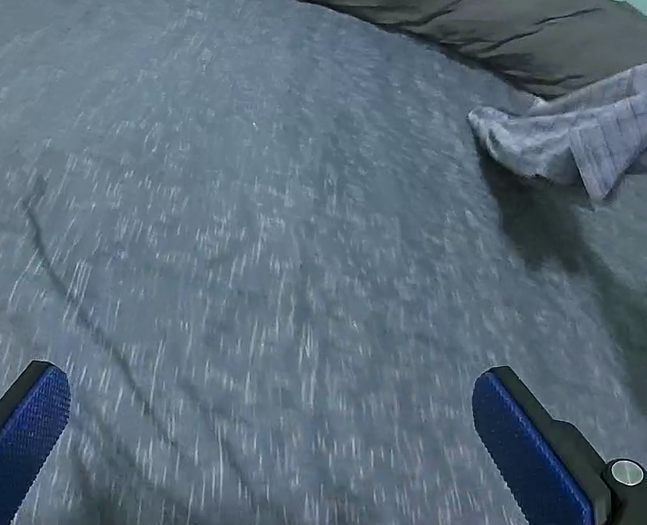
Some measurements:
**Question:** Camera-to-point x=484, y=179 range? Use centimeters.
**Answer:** Approximately 44.9 cm.

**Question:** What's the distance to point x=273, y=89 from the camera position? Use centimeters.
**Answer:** Approximately 40.5 cm.

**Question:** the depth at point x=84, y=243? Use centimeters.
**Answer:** Approximately 24.7 cm.

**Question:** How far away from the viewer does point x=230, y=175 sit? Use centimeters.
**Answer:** Approximately 32.3 cm.

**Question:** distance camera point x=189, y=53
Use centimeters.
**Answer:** Approximately 39.6 cm.

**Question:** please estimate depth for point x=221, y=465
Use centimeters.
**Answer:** Approximately 20.6 cm.

